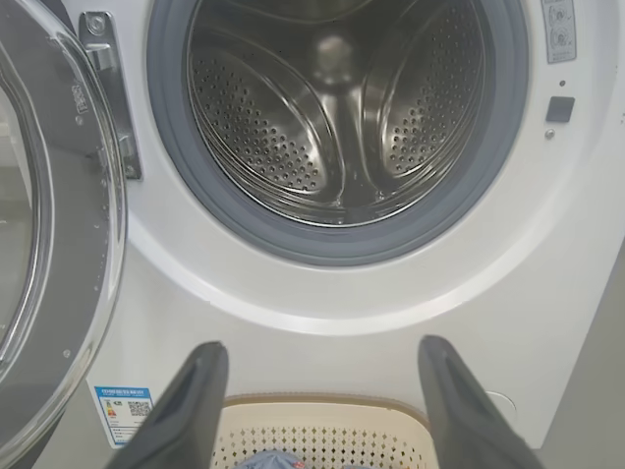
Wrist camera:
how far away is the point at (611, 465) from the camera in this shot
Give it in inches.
Its depth is about 24.1 inches.
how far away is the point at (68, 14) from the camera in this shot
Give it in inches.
Its depth is about 15.7 inches.
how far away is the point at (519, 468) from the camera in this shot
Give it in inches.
Its depth is about 2.6 inches.
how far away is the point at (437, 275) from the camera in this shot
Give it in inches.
Its depth is about 20.1 inches.
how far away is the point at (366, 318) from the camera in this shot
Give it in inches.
Its depth is about 21.0 inches.
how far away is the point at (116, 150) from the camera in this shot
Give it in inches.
Its depth is about 11.9 inches.
